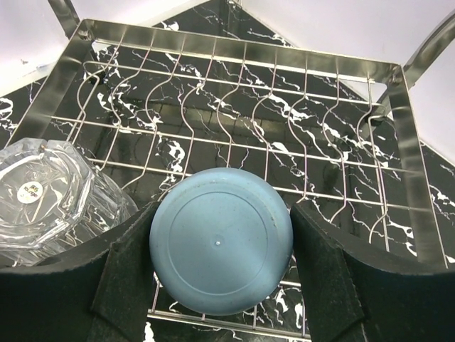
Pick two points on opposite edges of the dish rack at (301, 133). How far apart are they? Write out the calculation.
Real size ≈ 36.9 cm
Edge pixels: (18, 125), (418, 138)
Size in the image = sqrt((418 - 18)^2 + (138 - 125)^2) = 400 px
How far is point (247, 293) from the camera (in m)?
0.103
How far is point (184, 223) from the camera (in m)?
0.107
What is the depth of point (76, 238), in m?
0.158
